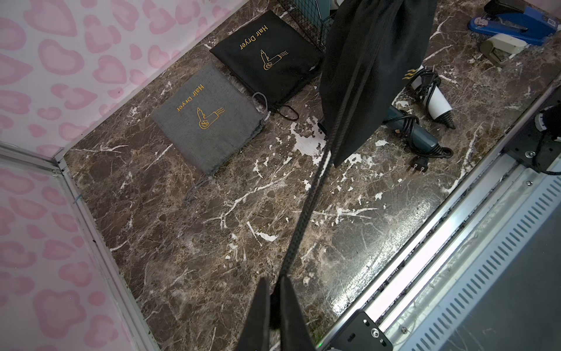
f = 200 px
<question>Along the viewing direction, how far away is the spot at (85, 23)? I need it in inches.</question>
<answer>It's roughly 16.5 in from the lens.</answer>
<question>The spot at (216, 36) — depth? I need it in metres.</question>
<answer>Estimated at 0.566 m.</answer>
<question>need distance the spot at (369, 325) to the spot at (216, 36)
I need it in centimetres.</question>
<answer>Looks like 73.6 cm.</answer>
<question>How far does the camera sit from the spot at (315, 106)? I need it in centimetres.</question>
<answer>That's 46.9 cm.</answer>
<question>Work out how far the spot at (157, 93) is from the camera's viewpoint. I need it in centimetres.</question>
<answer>It's about 53.6 cm away.</answer>
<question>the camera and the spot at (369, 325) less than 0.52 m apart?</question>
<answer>yes</answer>
